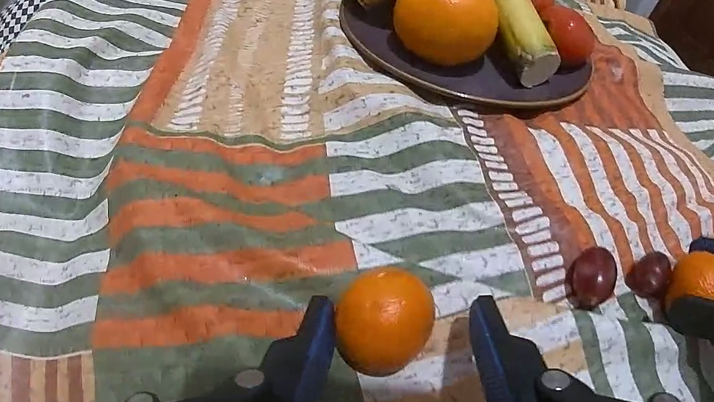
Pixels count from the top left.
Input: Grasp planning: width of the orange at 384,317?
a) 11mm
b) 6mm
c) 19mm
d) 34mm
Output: d
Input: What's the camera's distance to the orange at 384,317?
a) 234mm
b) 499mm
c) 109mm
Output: c
